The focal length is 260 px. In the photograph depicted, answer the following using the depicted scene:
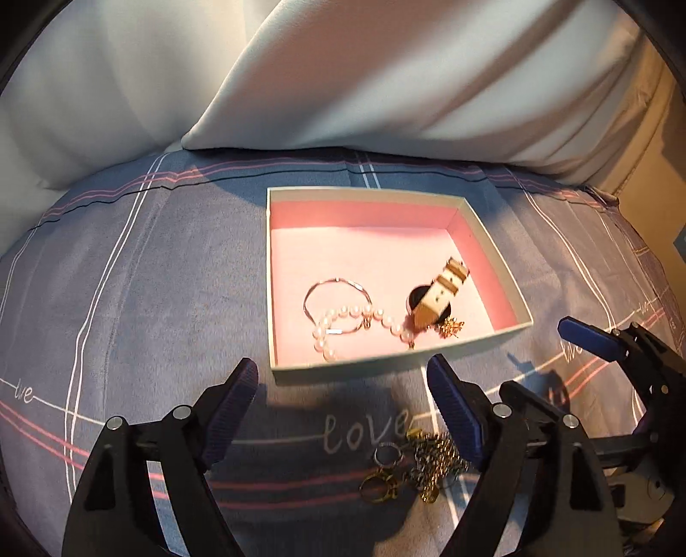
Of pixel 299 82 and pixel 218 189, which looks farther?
pixel 218 189

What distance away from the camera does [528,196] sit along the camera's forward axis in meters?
0.363

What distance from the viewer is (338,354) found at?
0.186 metres

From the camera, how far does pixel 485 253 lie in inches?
8.88

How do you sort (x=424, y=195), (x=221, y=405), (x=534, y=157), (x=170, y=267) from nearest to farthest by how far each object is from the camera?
(x=221, y=405)
(x=170, y=267)
(x=424, y=195)
(x=534, y=157)

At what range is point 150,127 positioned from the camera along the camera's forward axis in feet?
0.836

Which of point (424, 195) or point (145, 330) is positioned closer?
point (145, 330)

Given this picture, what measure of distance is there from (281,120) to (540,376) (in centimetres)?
36.3

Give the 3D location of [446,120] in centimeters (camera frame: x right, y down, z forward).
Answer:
(11.5, -18.5, 22.9)

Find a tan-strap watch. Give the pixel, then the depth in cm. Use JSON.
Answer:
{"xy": [437, 296], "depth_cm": 17.0}

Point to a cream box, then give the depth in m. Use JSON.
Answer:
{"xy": [365, 194], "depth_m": 0.225}

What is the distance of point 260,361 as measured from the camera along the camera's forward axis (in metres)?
0.172

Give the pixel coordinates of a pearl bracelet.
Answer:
[343,315]

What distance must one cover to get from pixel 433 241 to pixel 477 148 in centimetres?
17.3

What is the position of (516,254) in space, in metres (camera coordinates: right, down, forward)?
(0.215, -0.041, 0.272)

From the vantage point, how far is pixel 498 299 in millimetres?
212

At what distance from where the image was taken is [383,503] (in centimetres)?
12.6

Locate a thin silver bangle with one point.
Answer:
[317, 289]

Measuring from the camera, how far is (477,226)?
23.1 cm

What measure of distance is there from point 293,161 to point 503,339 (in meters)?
0.310

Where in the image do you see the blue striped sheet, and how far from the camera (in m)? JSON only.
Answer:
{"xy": [129, 300], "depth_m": 0.182}

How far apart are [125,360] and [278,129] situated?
0.274 metres
